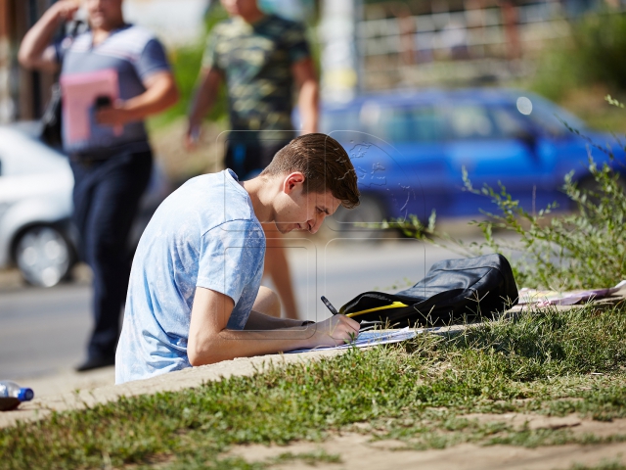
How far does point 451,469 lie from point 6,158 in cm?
1642

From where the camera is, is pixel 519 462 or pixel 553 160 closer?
pixel 519 462

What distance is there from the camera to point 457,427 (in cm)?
591

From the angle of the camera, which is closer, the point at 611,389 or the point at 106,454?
the point at 106,454

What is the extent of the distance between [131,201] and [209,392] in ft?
18.8

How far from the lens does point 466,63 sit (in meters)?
51.2

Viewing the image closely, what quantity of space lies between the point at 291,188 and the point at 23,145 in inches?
585

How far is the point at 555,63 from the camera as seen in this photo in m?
43.7

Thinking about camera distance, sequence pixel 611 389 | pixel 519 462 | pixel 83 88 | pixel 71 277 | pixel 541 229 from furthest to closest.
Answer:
1. pixel 71 277
2. pixel 83 88
3. pixel 541 229
4. pixel 611 389
5. pixel 519 462

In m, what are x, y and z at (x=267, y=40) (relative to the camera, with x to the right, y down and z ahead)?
(-0.29, -1.25, 12.52)

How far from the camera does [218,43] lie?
12792 mm

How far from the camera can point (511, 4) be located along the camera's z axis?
5410 cm

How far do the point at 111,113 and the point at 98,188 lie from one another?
0.47m

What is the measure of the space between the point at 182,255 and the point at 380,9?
59.8 metres

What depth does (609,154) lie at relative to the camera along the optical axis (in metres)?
9.60

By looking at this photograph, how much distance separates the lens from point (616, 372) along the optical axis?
24.1 ft

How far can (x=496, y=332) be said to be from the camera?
24.4 ft

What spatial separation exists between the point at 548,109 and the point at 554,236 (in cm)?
1559

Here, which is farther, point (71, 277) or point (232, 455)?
point (71, 277)

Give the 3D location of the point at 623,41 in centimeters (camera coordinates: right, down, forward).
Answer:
(671, -417, 4188)

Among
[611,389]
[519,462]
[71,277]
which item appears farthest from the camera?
[71,277]

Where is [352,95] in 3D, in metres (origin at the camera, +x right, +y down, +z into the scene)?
(0.70, -2.46, 34.22)

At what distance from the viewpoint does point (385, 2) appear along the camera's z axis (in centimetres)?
6755
